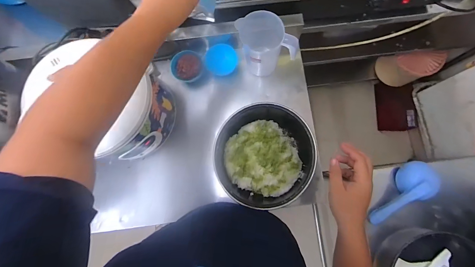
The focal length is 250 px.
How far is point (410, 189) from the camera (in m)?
0.606
